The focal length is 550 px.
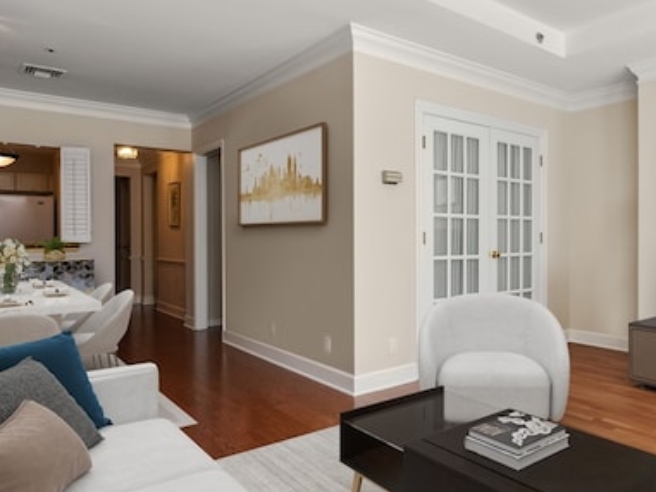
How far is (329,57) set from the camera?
439 cm

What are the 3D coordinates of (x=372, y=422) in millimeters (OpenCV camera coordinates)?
(200, 748, 2326)

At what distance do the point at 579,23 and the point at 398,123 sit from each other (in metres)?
1.69

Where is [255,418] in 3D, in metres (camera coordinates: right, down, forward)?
(-0.44, 1.12, 3.67)

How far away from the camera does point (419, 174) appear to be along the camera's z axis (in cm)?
446

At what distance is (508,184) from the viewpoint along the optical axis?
517cm

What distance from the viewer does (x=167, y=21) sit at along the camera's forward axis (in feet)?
13.5

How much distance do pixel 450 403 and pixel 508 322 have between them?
1.02 metres

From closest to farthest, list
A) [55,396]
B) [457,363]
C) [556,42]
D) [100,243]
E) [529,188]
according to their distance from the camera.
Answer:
[55,396]
[457,363]
[556,42]
[529,188]
[100,243]

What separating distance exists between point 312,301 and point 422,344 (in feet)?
5.46

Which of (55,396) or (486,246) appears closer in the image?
(55,396)

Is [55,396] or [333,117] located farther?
[333,117]

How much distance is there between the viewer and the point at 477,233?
491 cm

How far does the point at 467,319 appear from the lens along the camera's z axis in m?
3.33

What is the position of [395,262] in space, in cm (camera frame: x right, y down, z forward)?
(55, 13, 434)

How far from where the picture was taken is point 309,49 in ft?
14.9

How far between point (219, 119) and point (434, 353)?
14.2 feet

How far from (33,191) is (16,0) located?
3.75 m

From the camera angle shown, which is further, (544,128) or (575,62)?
(544,128)

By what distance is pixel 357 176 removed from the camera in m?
4.14

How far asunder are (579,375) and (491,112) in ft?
8.19

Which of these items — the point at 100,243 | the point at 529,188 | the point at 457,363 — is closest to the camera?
the point at 457,363

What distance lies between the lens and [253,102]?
18.6ft
